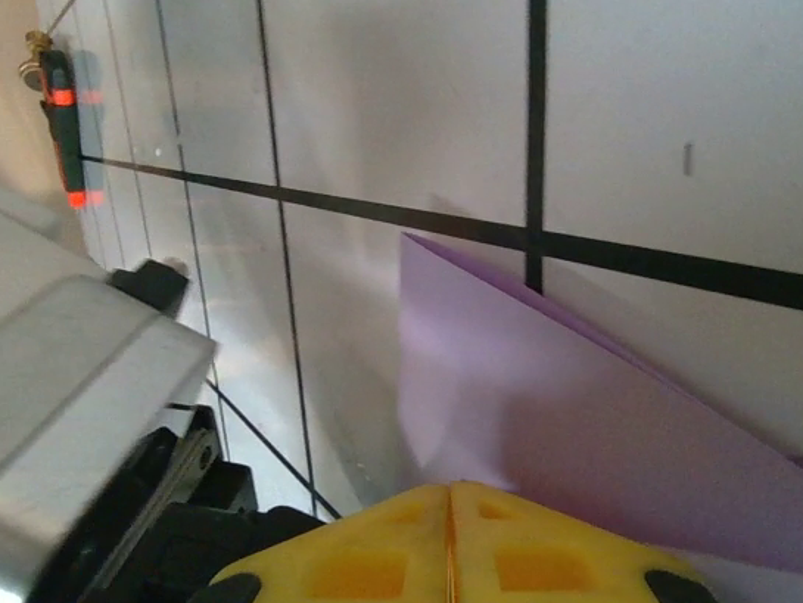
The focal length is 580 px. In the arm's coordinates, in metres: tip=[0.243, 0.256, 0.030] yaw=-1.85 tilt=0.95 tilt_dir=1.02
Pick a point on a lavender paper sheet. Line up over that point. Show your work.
Lavender paper sheet: at (519, 403)
Where the gripper would land: (531, 474)
Error right in the image ~ -0.003 m
Error up in the image ~ 0.013 m
Image right, in the arm's axes = (cos(yaw), sin(yaw)) = (cos(-1.85), sin(-1.85)) = (-0.276, -0.961)
Image up, in the arm's axes = (-sin(yaw), cos(yaw)) = (0.961, -0.276)
Move = error right * image right + error up * image up = -0.003 * (-0.276, -0.961) + 0.013 * (0.961, -0.276) = (0.013, -0.001) m
Target = tip + move = (0.243, 0.256) + (0.013, -0.001) = (0.256, 0.255) m
Distance to move = sqrt(0.013**2 + (-0.001)**2) = 0.013 m
Already lined up (within 0.02 m)? 0.013 < 0.02, so yes
